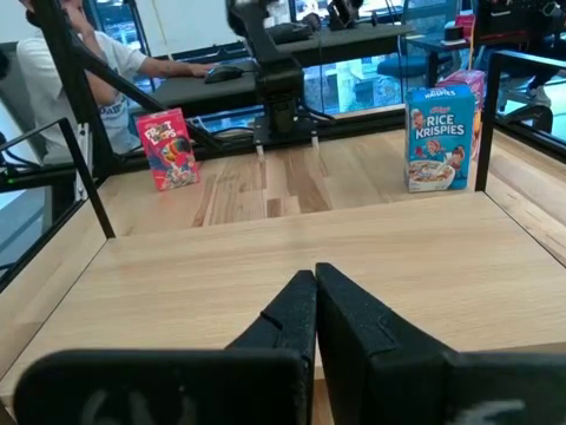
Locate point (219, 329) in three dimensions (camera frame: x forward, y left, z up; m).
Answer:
(0.274, 0.045, -0.084)

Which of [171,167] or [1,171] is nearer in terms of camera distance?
[171,167]

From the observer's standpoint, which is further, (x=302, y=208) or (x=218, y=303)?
(x=302, y=208)

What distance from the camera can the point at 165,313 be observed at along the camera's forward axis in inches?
11.72

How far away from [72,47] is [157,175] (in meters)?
0.264

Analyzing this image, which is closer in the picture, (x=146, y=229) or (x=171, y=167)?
(x=146, y=229)

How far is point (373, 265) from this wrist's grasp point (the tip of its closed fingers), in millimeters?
216

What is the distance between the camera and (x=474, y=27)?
85.22 inches

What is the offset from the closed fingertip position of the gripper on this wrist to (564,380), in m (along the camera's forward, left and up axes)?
(-0.074, -0.017, 0.004)

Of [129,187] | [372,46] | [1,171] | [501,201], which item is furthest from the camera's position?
[372,46]

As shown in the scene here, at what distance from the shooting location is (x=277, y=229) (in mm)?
386

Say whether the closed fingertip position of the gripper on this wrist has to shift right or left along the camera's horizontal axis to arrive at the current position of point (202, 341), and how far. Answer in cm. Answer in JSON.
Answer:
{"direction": "left", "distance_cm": 6.6}

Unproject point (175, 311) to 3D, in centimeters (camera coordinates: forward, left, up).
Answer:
(29.9, 8.5, -7.7)

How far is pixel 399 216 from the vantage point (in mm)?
376

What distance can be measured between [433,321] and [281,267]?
0.129 metres

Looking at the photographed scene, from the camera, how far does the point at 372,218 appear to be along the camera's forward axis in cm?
37.9

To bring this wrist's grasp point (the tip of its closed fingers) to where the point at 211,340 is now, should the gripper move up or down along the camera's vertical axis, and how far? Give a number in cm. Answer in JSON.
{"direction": "down", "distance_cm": 7.0}

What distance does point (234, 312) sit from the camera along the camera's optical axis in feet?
0.946

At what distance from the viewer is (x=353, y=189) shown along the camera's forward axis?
54.8 cm

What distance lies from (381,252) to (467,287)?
0.074m

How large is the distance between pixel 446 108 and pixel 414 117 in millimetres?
37

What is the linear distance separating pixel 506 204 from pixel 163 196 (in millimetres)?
490

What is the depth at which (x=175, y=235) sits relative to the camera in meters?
0.405

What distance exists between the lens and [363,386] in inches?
2.46

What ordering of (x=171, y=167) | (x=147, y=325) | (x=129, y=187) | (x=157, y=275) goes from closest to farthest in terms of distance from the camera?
(x=147, y=325)
(x=157, y=275)
(x=171, y=167)
(x=129, y=187)

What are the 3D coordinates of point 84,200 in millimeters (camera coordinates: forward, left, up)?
(660, 346, 21)

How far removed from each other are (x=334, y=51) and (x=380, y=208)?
0.825m
